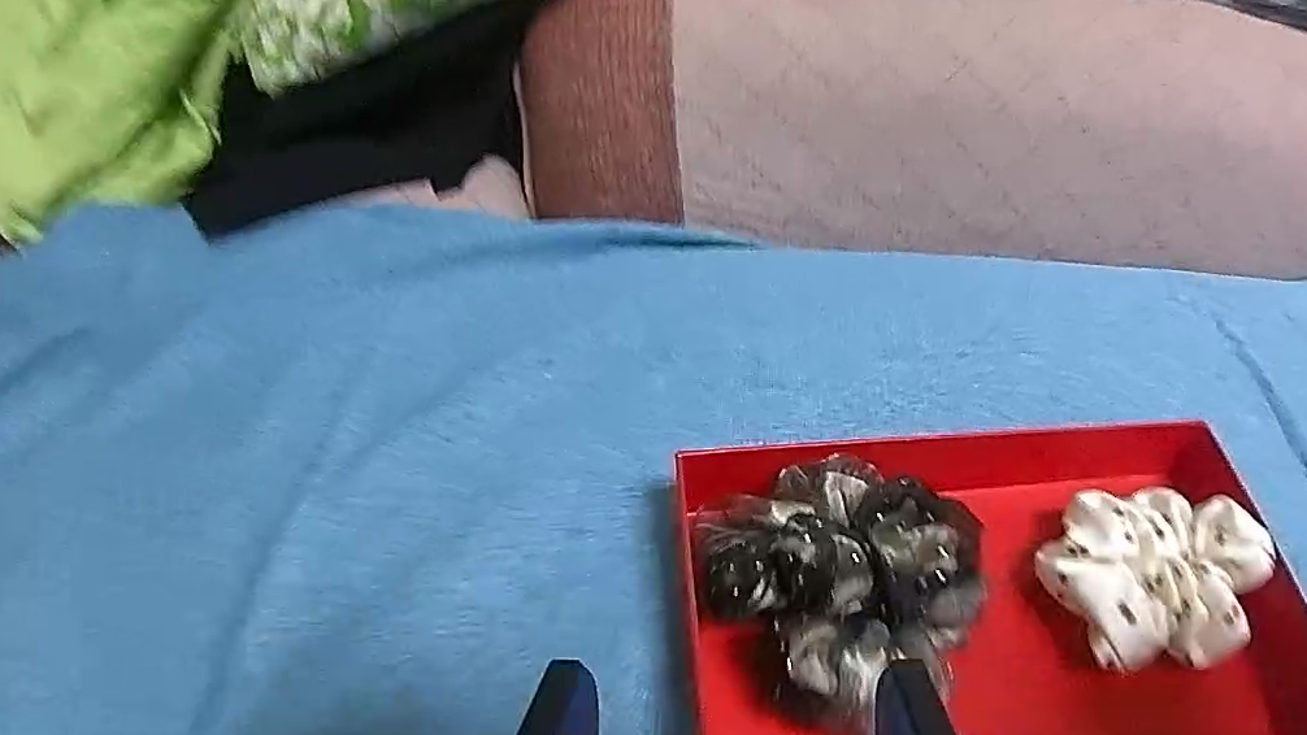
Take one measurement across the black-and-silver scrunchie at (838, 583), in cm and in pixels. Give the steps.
Real span ≈ 9.9 cm
Edges: (697, 523), (961, 641)
Apparent span = √((961 - 697)² + (641 - 523)²) = 289 px
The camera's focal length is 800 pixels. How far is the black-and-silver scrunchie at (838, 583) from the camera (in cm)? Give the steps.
Depth = focal length × real span / apparent span = 800 × 9.9 / 289 = 27.4 cm
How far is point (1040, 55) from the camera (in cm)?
41.3
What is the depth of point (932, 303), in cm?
43.4
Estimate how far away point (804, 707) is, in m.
0.243
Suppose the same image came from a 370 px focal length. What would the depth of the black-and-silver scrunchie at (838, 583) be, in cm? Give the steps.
Depth = focal length × real span / apparent span = 370 × 9.9 / 289 = 12.7 cm
